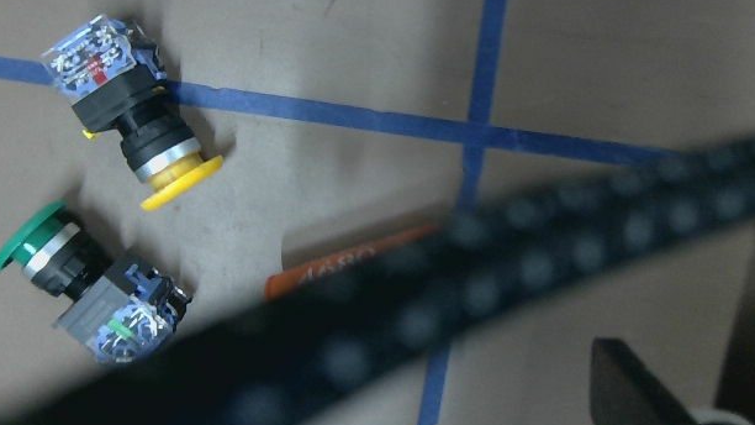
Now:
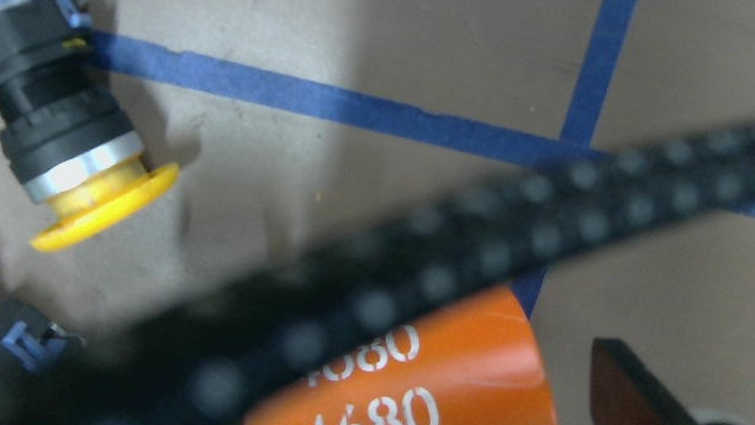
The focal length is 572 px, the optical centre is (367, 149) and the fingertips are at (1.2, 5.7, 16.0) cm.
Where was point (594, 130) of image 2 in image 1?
[490, 113]
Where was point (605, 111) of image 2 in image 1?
[494, 100]
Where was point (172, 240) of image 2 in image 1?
[223, 206]
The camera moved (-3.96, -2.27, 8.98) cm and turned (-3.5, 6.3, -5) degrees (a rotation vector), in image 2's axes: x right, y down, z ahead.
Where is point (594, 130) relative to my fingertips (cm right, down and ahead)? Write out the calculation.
Match in image 1: (490, 113)
Lens distortion: small
With the camera's turn undone = (490, 113) rotated by (3.5, -6.3, 5) degrees = (430, 87)
Disparity in x = 430 − 594 = -164 px
Pixels from centre = 430 − 367 = 63 px
Depth = (focal length × move right − pixels from centre × move ahead) / disparity = (572 × (-3.96) − 63 × 8.98) / (-164) = (-2265.12 − 565.74) / (-164) = -2830.86 / (-164) = 17.3 cm
Right of the camera = (x − centre x) × depth / focal length = (594 − 367) × 17.3 / 572 = 6.9 cm
Down from the camera = (y − centre y) × depth / focal length = (130 − 149) × 17.3 / 572 = -0.6 cm
From the fingertips = (right, down, depth) − fingertips = (6.9, -0.6, 17.3) − (1.2, 5.7, 16.0) = (5.7, -6.3, 1.3) cm
Between the fingers? no
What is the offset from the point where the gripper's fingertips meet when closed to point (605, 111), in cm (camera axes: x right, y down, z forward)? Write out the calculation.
Match in image 1: (494, 100)
Lens distortion: small
With the camera's turn undone = (494, 100) rotated by (3.5, -6.3, 5) degrees = (435, 74)
Disparity in x = 435 − 605 = -170 px
Pixels from centre = 435 − 367 = 68 px
Depth = (focal length × move right − pixels from centre × move ahead) / disparity = (572 × (-3.96) − 68 × 8.98) / (-170) = (-2265.12 − 610.64) / (-170) = -2875.76 / (-170) = 16.9 cm
Right of the camera = (x − centre x) × depth / focal length = (605 − 367) × 16.9 / 572 = 7.0 cm
Down from the camera = (y − centre y) × depth / focal length = (111 − 149) × 16.9 / 572 = -1.1 cm
From the fingertips = (right, down, depth) − fingertips = (7.0, -1.1, 16.9) − (1.2, 5.7, 16.0) = (5.8, -6.8, 0.9) cm
Between the fingers? no
